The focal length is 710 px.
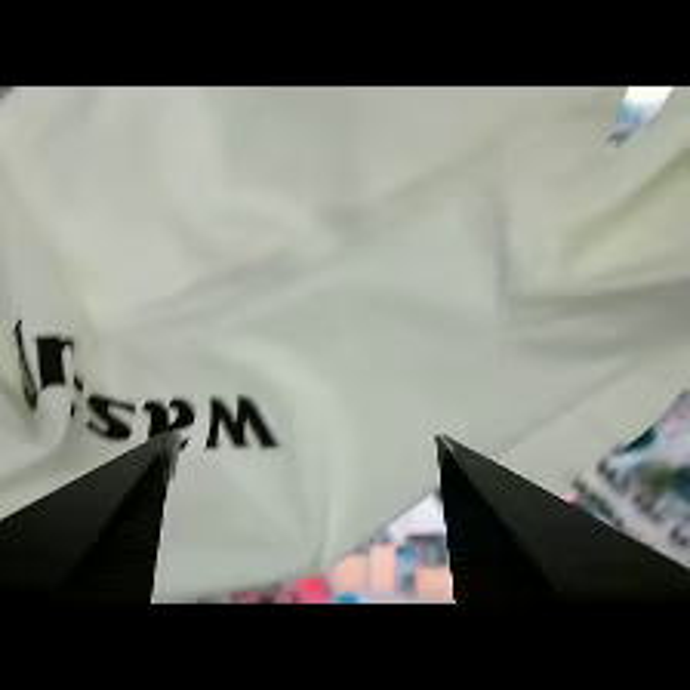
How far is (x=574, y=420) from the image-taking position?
13.07 inches

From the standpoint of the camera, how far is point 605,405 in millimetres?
328

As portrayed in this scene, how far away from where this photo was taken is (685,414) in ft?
1.054

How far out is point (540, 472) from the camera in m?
0.335

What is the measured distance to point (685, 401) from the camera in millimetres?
321

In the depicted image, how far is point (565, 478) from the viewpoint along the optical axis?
0.334 m
